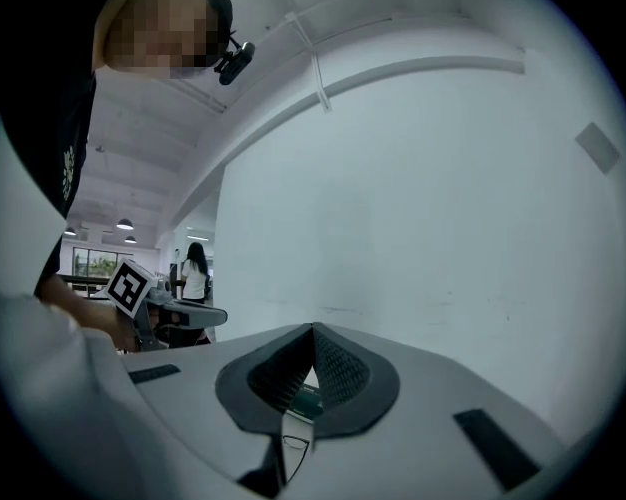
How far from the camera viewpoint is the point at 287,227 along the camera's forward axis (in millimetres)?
674

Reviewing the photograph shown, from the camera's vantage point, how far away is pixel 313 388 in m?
0.353

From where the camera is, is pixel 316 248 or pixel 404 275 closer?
pixel 404 275

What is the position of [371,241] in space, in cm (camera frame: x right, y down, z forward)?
(19.2, -2.8, 47.5)

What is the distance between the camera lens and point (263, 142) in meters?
0.896

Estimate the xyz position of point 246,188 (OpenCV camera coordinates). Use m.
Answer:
(-0.440, -0.407, 0.911)

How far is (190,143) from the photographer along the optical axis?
2.080 meters

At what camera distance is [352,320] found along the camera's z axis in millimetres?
477

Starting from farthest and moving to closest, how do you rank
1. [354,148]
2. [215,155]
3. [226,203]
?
[215,155]
[226,203]
[354,148]

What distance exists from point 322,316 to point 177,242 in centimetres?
421.8

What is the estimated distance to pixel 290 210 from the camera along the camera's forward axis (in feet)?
2.221

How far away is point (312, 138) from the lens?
661mm

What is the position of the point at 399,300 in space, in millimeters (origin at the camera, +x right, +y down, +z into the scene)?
(262, 154, 409)

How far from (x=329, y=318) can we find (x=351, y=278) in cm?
17.0

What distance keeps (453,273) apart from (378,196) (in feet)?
1.104

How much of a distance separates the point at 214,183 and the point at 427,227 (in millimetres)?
1916

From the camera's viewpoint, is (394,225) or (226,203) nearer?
(394,225)

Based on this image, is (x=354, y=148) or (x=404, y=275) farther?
(x=354, y=148)

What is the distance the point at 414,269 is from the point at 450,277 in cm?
11.0

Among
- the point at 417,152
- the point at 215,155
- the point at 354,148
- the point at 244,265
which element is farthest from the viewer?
the point at 215,155

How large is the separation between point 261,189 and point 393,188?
694mm

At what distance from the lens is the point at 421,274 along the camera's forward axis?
1.261 ft

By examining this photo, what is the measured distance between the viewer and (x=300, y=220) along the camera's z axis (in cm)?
64.0
